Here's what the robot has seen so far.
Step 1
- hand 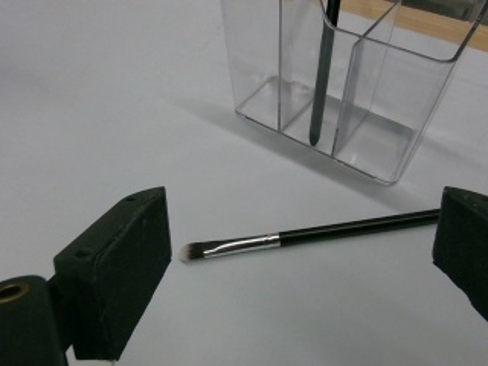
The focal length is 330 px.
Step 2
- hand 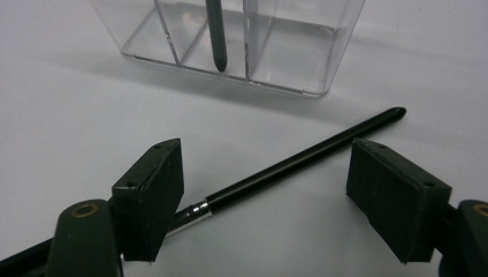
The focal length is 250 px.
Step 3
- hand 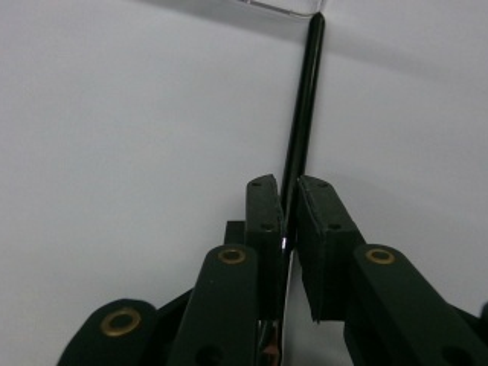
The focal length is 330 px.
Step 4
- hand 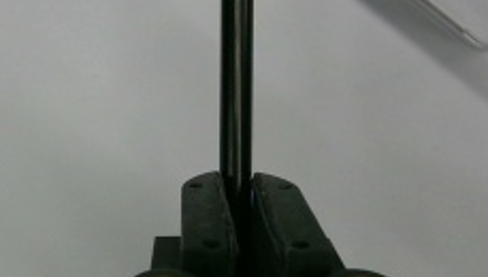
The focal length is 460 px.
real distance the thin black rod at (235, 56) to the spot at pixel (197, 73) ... 3.7 inches
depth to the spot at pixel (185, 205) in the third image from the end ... 4.2 inches
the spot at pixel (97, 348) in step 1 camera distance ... 2.7 inches
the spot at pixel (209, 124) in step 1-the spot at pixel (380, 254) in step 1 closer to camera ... the spot at pixel (380, 254) in step 1
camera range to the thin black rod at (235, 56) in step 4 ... 3.5 inches
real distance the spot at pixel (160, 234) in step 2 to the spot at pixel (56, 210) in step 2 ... 2.7 inches
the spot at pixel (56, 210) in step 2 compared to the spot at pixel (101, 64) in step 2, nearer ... the spot at pixel (56, 210) in step 2
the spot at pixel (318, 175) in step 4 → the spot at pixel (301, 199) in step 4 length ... 3.3 inches
